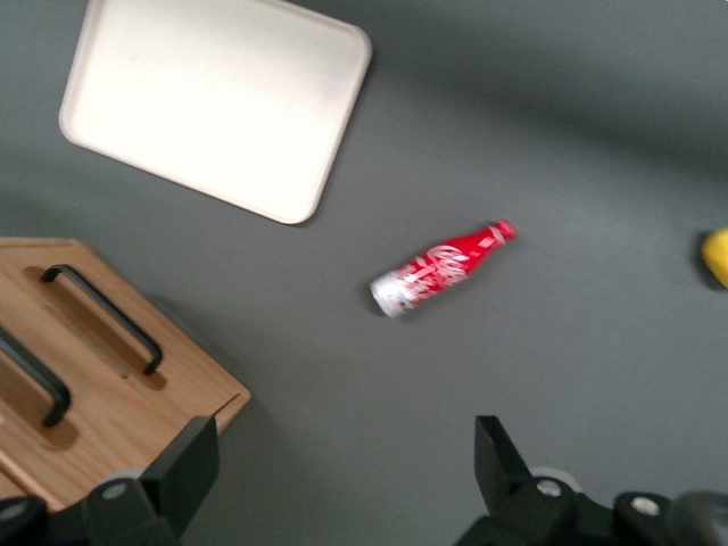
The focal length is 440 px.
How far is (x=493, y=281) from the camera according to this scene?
586 millimetres

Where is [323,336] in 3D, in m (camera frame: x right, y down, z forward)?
(-0.063, 0.087, 0.612)

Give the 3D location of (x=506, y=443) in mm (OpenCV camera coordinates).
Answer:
(37, 46, 119)

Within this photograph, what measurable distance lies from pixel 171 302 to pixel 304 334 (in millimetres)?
198

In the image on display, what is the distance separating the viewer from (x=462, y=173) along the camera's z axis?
0.576m

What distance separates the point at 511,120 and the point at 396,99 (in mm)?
151

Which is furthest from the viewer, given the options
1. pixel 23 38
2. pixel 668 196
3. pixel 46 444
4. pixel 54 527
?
pixel 23 38

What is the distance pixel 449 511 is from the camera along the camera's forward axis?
62.1 centimetres

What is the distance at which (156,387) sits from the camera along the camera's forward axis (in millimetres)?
495

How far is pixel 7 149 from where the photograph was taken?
62.1 centimetres

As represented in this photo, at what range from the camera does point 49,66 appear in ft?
1.983

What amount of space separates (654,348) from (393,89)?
488mm

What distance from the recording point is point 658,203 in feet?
1.836

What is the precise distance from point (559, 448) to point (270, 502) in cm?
42.1

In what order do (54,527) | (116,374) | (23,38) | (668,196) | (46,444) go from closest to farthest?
(54,527)
(46,444)
(116,374)
(668,196)
(23,38)

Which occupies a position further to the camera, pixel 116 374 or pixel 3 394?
pixel 116 374

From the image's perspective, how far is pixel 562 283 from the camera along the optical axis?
57.9 cm

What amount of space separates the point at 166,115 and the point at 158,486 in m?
0.607

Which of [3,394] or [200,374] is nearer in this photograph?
[3,394]

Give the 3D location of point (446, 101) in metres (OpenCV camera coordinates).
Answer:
(0.101, -0.224, 0.570)

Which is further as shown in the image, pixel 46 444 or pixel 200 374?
pixel 200 374

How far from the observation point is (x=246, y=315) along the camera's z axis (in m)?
0.619

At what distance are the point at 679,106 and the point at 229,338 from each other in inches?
26.32
